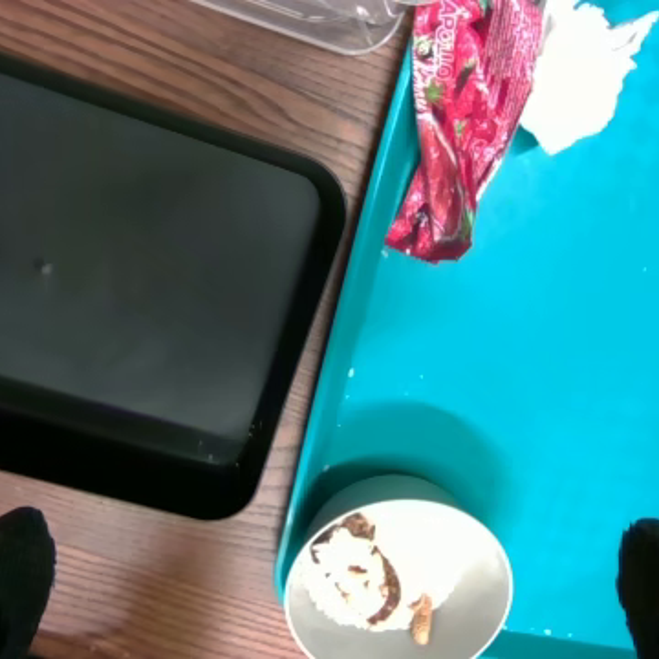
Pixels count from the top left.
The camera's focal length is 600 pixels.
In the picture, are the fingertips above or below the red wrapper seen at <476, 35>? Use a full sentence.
The fingertips appear below the red wrapper seen at <476, 35> in the picture.
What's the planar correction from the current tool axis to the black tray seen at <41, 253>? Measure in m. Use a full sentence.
To center the black tray seen at <41, 253> on the tool axis, the gripper moves 0.148 m left and 0.023 m down.
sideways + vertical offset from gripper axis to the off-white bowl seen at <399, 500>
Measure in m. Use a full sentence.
In the tool frame, pointing the fingers straight at the off-white bowl seen at <399, 500> calls for a shift of 0.032 m right and 0.142 m down.
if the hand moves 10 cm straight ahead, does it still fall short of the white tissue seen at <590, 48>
yes
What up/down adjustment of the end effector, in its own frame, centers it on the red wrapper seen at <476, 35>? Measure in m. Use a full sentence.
The up/down offset of the red wrapper seen at <476, 35> from the tool axis, in the tool frame, is 0.074 m up.
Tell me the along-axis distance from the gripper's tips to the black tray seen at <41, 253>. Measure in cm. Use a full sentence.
The forward offset of the black tray seen at <41, 253> from the gripper's fingertips along the approach axis is 21.1 cm.
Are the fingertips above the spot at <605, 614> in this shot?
Yes.
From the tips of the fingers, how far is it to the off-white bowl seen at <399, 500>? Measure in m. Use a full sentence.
The Euclidean distance from the gripper fingertips to the off-white bowl seen at <399, 500> is 0.222 m.
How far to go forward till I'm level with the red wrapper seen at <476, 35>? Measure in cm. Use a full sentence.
Counting only the direction the gripper points, the red wrapper seen at <476, 35> is ahead of the jaw tips by 21.3 cm.
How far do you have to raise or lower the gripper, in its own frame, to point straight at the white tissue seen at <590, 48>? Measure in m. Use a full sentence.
For the arm to point straight at the white tissue seen at <590, 48>, its up/down shift in the end effector's frame is 0.070 m up.
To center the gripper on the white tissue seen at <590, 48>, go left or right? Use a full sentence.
In this image, the white tissue seen at <590, 48> sits on the gripper's right.
